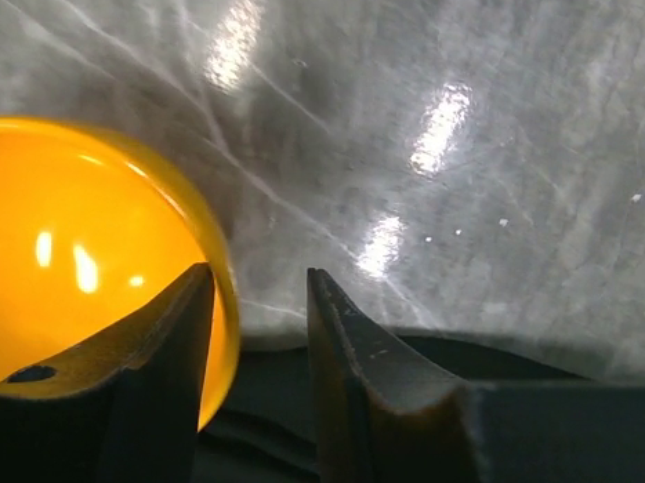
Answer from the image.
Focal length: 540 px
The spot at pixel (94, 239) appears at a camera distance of 7 inches.
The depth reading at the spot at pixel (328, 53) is 7 inches.
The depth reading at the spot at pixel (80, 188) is 7 inches.
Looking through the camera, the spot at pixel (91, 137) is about 5 inches away.
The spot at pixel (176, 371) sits 4 inches from the camera.
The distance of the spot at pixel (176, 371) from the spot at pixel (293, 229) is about 4 inches.
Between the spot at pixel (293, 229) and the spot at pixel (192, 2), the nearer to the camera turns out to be the spot at pixel (192, 2).
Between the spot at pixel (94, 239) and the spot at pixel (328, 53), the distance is 4 inches.
